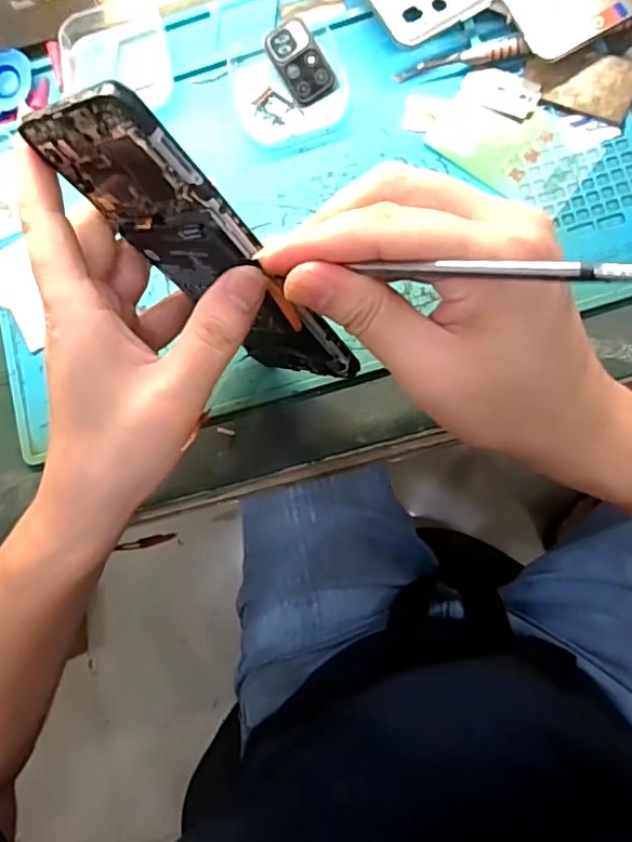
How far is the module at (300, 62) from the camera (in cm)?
35.3
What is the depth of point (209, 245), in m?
0.249
